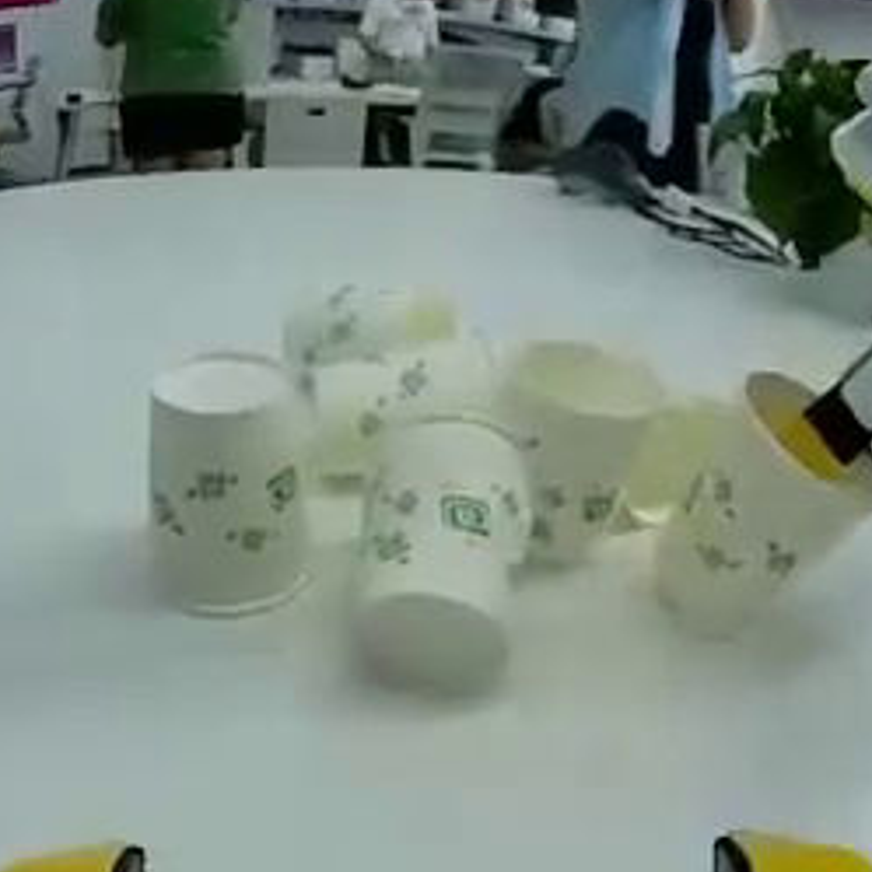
> Is the width of the white paper cup at column 450, row 527 larger than 3 centimeters?
Yes
> Imagine sliding the mouth-up cup at column 362, row 400 to where the white paper cup at column 450, row 527 is: how far left/right, up/down and forward/back does it go, by the camera's axes? (Unit: cm)
3.7 right / 5.5 down / 8.4 back
